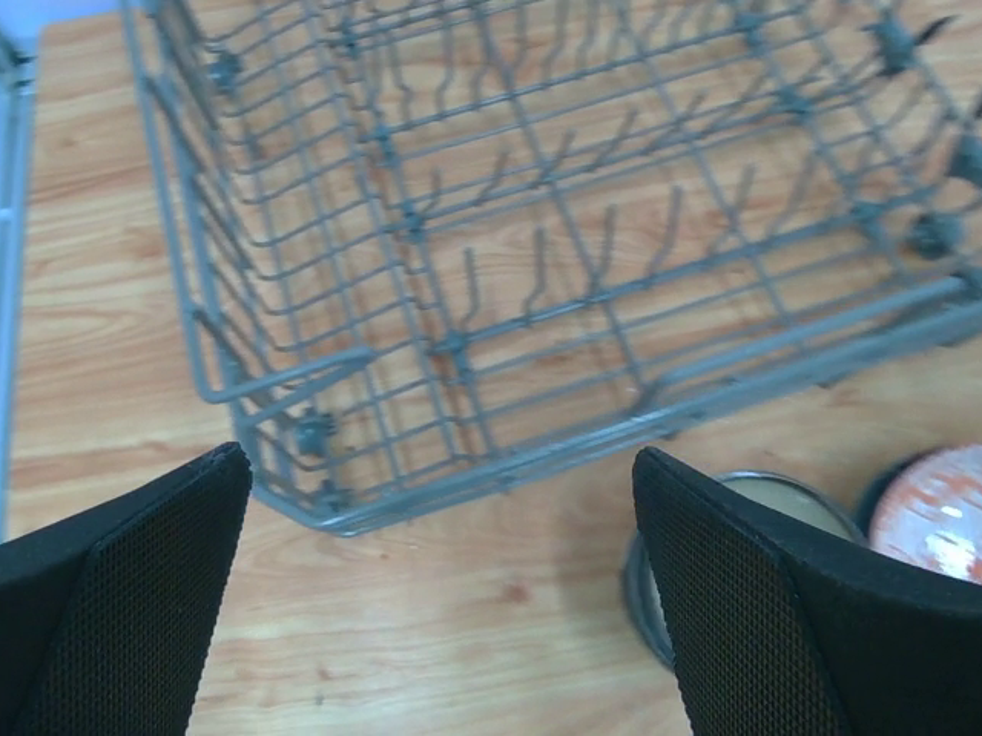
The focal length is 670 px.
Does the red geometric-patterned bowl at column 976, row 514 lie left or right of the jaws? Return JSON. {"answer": "right"}
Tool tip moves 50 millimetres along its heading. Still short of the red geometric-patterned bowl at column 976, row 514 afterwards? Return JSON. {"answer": true}
